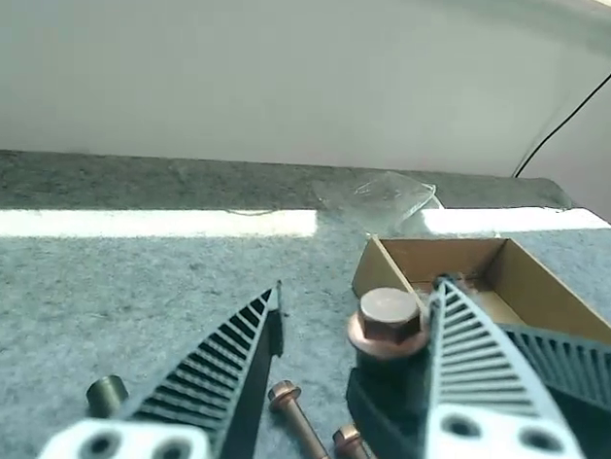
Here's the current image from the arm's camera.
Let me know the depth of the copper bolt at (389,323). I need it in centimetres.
10.6 centimetres.
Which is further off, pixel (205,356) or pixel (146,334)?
Pixel (146,334).
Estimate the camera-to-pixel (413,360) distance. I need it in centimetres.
11.0 centimetres.
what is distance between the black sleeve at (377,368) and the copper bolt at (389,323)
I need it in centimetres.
1.3 centimetres.
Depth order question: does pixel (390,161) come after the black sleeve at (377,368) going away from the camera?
Yes.
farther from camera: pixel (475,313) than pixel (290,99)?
No.
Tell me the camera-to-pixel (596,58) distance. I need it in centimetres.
61.1 centimetres.
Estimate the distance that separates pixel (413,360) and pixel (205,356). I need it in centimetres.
5.1 centimetres.
